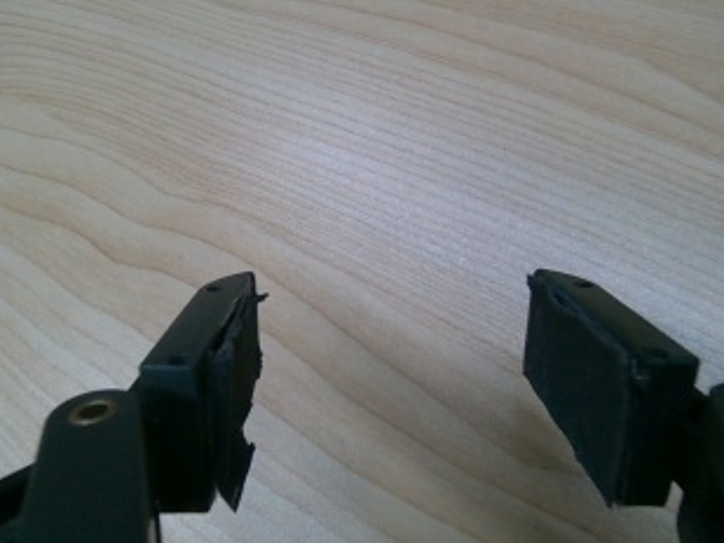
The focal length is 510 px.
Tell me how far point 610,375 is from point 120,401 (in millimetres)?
67

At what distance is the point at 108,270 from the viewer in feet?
0.524

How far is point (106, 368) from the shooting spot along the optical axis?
0.146 meters

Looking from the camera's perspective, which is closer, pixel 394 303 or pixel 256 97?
pixel 394 303

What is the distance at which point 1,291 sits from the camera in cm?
16.6

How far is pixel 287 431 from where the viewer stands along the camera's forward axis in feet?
0.423

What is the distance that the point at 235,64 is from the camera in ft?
0.606

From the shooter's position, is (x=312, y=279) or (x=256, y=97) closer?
(x=312, y=279)

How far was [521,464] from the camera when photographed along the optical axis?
11.6 cm

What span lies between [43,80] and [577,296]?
0.726ft

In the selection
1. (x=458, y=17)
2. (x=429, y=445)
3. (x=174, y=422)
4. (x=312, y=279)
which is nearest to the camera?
(x=174, y=422)

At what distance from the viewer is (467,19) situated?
17.0cm

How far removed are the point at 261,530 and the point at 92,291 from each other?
9.1 centimetres

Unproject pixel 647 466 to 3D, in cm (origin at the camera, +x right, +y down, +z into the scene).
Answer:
(3.9, 2.7, 7.1)

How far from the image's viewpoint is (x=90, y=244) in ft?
0.544

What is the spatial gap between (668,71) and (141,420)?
162mm

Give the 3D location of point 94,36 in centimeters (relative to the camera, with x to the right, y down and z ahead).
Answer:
(-11.2, -9.9, 20.9)

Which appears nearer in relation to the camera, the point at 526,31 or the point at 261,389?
the point at 261,389

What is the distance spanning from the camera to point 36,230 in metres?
0.173

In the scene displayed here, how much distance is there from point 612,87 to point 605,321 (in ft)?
0.332

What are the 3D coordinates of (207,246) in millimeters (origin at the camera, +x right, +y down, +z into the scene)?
(-48, -8, 156)

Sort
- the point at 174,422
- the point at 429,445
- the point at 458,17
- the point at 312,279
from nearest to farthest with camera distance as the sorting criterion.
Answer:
the point at 174,422 < the point at 429,445 < the point at 312,279 < the point at 458,17

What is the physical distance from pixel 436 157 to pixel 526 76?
0.038 metres
